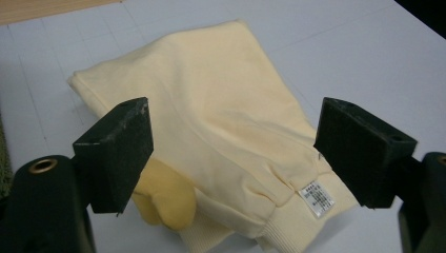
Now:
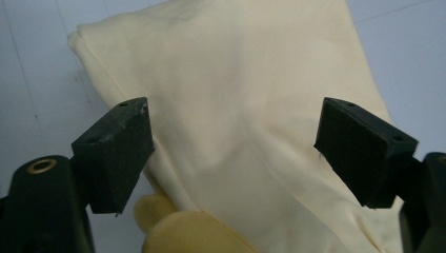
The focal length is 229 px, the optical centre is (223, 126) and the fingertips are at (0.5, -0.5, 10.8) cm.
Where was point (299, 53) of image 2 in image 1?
[225, 71]
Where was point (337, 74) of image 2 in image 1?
[256, 82]
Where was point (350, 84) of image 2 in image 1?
[268, 87]
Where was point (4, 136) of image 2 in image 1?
[22, 153]
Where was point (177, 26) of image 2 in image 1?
[137, 61]
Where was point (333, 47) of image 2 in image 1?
[251, 65]
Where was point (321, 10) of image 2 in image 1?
[237, 42]
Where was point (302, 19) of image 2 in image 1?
[225, 49]
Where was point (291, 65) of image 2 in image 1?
[221, 79]
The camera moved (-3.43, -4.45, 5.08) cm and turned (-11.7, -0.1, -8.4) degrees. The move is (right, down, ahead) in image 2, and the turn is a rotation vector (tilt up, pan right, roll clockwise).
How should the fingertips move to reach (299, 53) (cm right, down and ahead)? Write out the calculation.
In image 1: (225, 71)
Lens distortion: small
Without the rotation = (225, 71) rotated by (11.7, 0.1, 8.4) degrees = (238, 19)
Disparity in x = 238 − 299 = -61 px
Pixels from centre = 238 − 223 = 15 px
Depth = (focal length × move right − pixels from centre × move ahead) / disparity = (229 × (-3.43) − 15 × 5.08) / (-61) = (-785.47 − 76.2) / (-61) = -861.67 / (-61) = 14.1 cm
Right of the camera = (x − centre x) × depth / focal length = (299 − 223) × 14.1 / 229 = 4.7 cm
Down from the camera = (y − centre y) × depth / focal length = (53 − 126) × 14.1 / 229 = -4.5 cm
From the fingertips = (right, down, depth) − fingertips = (4.7, -4.5, 14.1) − (0.5, -0.5, 10.8) = (4.2, -4.0, 3.3) cm
Between the fingers? no
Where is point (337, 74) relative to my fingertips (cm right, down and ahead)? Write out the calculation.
In image 1: (256, 82)
Lens distortion: small
Without the rotation = (256, 82) rotated by (11.7, 0.1, 8.4) degrees = (268, 37)
Disparity in x = 268 − 337 = -69 px
Pixels from centre = 268 − 223 = 45 px
Depth = (focal length × move right − pixels from centre × move ahead) / disparity = (229 × (-3.43) − 45 × 5.08) / (-69) = (-785.47 − 228.6) / (-69) = -1014.07 / (-69) = 14.7 cm
Right of the camera = (x − centre x) × depth / focal length = (337 − 223) × 14.7 / 229 = 7.3 cm
Down from the camera = (y − centre y) × depth / focal length = (74 − 126) × 14.7 / 229 = -3.3 cm
From the fingertips = (right, down, depth) − fingertips = (7.3, -3.3, 14.7) − (0.5, -0.5, 10.8) = (6.8, -2.8, 3.9) cm
Between the fingers? no
